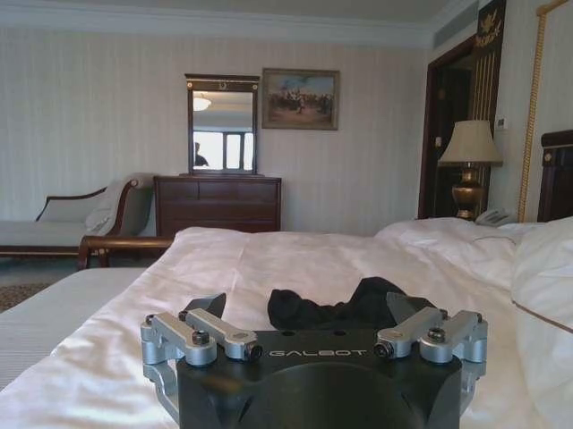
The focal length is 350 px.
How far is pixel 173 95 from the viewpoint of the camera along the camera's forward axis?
3.560 metres

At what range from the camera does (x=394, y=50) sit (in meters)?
3.693

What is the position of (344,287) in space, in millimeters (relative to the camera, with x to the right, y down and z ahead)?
(150, 181, 945)

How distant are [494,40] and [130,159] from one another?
3396 mm

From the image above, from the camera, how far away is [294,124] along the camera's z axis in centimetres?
369.6

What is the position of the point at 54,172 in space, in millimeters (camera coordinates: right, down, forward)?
(-2378, -487, 3555)

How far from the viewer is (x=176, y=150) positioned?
3.631 metres

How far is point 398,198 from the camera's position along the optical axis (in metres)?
3.899

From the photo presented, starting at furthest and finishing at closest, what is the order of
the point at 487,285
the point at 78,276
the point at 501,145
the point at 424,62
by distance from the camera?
the point at 424,62 → the point at 501,145 → the point at 78,276 → the point at 487,285

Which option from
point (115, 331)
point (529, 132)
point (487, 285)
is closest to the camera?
point (115, 331)

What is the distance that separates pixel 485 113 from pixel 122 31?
3.415 metres

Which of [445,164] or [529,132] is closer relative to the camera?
[529,132]

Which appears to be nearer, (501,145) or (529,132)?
(529,132)

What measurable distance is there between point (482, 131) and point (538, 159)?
400 mm

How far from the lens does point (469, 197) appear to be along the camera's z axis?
8.362 feet

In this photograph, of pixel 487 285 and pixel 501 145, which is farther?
pixel 501 145

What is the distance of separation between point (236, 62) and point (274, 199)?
1.500 meters

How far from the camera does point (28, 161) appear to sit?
138.59 inches

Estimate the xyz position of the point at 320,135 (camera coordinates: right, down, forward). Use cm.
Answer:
(33.8, -89.7, 374.3)

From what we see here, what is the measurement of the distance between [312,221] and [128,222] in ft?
6.004

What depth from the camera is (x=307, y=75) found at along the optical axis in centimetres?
364.2

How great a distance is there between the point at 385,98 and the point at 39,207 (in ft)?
12.383

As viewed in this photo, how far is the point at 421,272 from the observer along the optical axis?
1085 millimetres
